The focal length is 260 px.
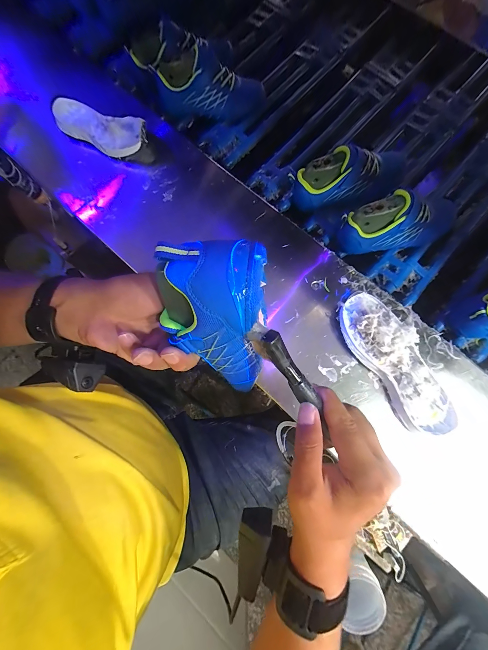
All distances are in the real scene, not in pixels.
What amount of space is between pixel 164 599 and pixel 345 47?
1.329 meters

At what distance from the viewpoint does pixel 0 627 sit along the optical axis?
15.8 centimetres

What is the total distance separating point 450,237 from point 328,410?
1.469 feet

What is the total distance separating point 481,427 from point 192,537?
1.516 ft

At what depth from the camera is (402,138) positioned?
508 mm

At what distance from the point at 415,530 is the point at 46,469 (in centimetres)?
44.1

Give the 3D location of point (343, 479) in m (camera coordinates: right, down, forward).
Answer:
(0.076, 0.118, 0.200)

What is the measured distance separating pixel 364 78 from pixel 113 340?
27.23 inches

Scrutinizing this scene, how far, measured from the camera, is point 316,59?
0.533m

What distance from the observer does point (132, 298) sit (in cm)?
22.8

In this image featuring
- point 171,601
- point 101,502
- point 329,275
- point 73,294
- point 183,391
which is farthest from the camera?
point 183,391

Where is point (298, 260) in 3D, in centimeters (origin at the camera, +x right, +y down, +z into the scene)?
(8.9, -10.6, 43.2)

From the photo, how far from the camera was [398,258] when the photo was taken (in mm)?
464

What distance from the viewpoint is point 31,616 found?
16.7cm

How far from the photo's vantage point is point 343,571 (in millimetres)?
212

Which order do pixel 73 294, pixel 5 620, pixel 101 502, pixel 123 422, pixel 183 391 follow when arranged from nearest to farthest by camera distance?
1. pixel 5 620
2. pixel 73 294
3. pixel 101 502
4. pixel 123 422
5. pixel 183 391

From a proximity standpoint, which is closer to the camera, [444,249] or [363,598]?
[363,598]

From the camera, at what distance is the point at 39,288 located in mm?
250

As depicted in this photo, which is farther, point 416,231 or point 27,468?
point 416,231

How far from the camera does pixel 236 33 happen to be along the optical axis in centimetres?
56.2

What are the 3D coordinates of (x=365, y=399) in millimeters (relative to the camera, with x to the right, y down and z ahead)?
(176, 108, 379)

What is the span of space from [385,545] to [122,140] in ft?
2.514
